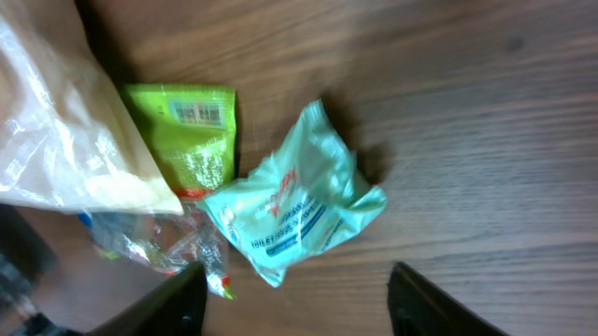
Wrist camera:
Q: Counting items across the picture from one side, which side, left or right, should you count from for the green packet located at (181,113) to be counted before the teal wipes packet located at (287,211)?
A: left
Q: Is the green packet located at (181,113) less or more of a hazard to an arm working on the right side of the view than to one on the left?
A: less
